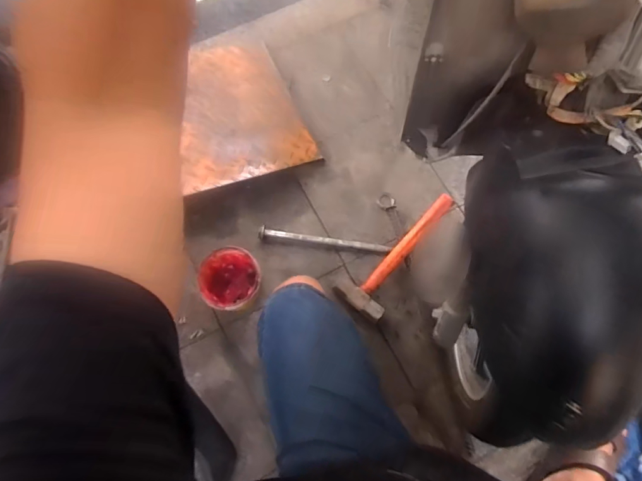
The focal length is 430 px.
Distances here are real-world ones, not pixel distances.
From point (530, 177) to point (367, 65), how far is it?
0.74 metres

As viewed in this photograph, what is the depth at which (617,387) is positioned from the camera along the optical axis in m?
0.42

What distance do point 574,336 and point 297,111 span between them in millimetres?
804

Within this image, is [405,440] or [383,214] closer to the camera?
[405,440]

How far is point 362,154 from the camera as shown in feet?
3.30

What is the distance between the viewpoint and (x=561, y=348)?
423 millimetres

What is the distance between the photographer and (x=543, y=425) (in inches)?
16.80

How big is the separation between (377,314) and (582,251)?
50.5cm

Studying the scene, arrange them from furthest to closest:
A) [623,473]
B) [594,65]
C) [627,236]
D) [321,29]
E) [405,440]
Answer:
[321,29]
[623,473]
[405,440]
[627,236]
[594,65]

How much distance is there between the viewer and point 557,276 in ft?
1.39

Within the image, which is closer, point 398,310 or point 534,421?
point 534,421

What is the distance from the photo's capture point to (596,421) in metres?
0.43

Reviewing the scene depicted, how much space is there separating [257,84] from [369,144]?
1.002 ft

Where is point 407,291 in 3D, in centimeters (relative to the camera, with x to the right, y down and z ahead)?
(18.8, 11.1, 92.6)

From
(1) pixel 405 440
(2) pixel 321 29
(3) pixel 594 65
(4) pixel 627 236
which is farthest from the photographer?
(2) pixel 321 29

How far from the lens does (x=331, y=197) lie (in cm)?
100.1

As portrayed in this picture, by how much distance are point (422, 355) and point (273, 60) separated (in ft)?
2.65

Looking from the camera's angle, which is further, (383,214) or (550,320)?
(383,214)

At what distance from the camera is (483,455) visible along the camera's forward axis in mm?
818

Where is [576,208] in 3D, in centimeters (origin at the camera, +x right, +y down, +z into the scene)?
(24.8, -3.1, 41.3)

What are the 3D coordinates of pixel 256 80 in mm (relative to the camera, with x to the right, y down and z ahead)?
(-154, -385, 1024)

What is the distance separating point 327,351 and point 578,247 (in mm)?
393

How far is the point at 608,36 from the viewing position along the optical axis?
32.7 cm
